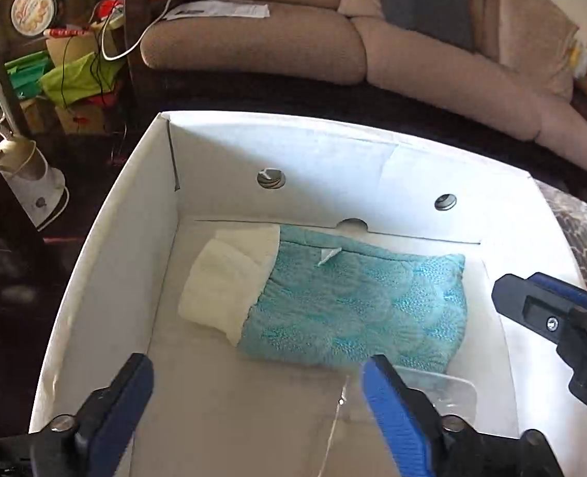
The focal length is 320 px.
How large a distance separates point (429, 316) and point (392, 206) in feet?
0.317

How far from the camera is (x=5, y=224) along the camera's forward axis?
506 millimetres

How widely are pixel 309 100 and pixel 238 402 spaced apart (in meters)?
0.821

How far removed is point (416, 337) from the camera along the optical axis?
19.9 cm

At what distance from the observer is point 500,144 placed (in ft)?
2.807

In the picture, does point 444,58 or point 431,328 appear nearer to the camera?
point 431,328

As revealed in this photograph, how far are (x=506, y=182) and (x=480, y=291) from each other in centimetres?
10.4

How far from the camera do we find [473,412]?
0.196 meters

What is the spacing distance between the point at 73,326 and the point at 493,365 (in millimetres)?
300

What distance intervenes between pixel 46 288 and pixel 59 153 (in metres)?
0.604

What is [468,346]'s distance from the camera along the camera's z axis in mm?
231

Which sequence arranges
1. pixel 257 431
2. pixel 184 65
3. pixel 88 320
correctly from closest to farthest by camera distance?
pixel 88 320 → pixel 257 431 → pixel 184 65

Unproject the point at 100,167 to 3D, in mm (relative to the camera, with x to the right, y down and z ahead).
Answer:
(-624, -252, 898)

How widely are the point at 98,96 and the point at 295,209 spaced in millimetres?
998

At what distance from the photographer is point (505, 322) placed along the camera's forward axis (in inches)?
9.67

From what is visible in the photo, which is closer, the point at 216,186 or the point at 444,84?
the point at 216,186

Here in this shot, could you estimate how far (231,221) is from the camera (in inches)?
10.69

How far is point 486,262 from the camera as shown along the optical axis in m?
0.286

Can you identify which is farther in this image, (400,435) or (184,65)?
(184,65)

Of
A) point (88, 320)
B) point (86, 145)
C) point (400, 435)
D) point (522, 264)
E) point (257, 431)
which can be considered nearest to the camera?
point (400, 435)

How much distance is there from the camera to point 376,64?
758 mm

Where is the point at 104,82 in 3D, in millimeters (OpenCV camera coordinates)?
(-597, -539, 830)

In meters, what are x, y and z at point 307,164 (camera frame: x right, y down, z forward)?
(0.011, -0.055, 0.231)
